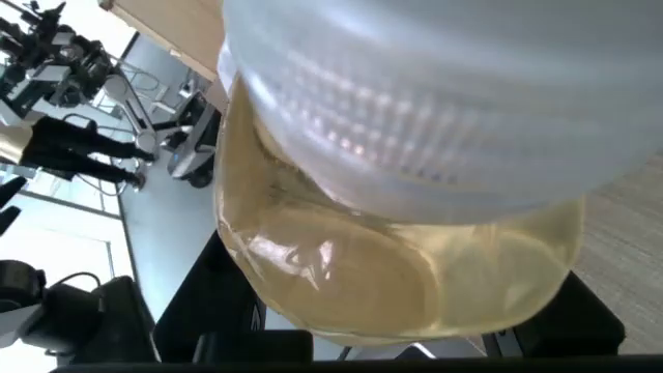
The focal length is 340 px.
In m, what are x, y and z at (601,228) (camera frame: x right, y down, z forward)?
(0.213, 0.033, 0.261)

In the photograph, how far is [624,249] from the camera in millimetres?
249

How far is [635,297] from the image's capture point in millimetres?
234

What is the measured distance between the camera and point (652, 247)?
24.0 centimetres

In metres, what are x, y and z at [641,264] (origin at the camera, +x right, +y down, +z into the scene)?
(0.225, 0.056, 0.240)

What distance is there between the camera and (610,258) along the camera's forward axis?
251 millimetres

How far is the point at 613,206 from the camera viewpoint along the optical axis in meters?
0.262

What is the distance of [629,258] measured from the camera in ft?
0.802

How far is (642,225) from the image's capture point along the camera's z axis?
0.248 metres

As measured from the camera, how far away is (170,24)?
74.9 centimetres

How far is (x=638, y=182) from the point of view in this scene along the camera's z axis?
10.20 inches
